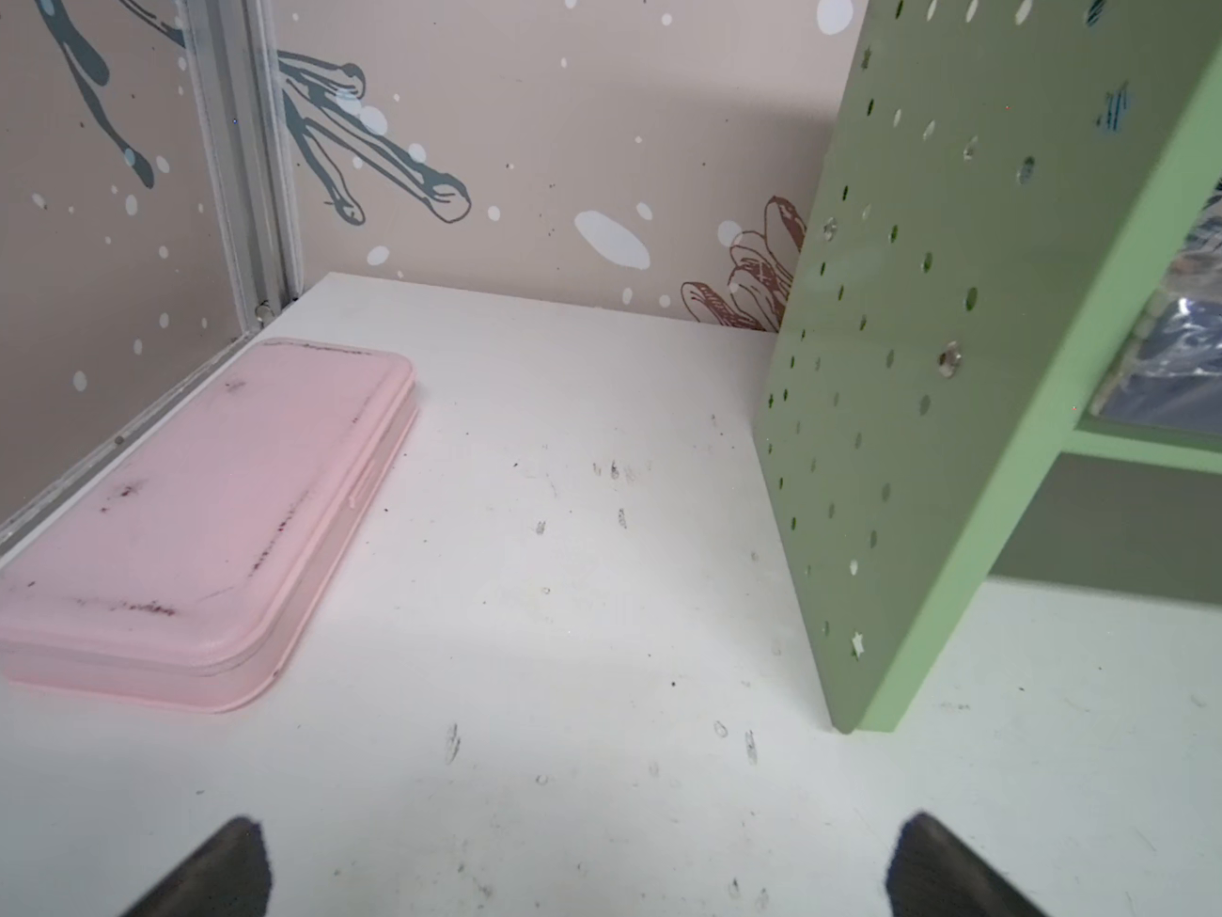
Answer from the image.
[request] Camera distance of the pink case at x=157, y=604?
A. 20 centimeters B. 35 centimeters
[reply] A.
